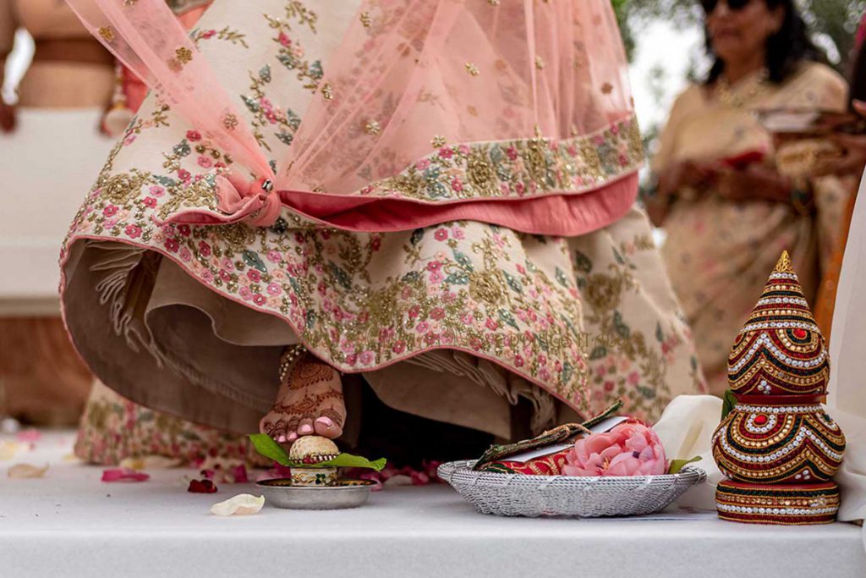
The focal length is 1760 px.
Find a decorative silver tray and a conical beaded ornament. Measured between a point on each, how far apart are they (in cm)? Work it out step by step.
Decorative silver tray: pixel (568, 492), depth: about 164.2 cm
Conical beaded ornament: pixel (778, 413), depth: about 164.4 cm
Offset across the image: about 20.9 cm
Depth offset = 164.4 - 164.2 = 0.2 cm
Distance = sqrt(offset across the image^2 + depth offset^2) = sqrt(20.9^2 + 0.2^2) = 20.9 cm
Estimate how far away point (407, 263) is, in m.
1.884
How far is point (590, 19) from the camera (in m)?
2.199
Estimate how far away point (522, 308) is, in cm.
187.9
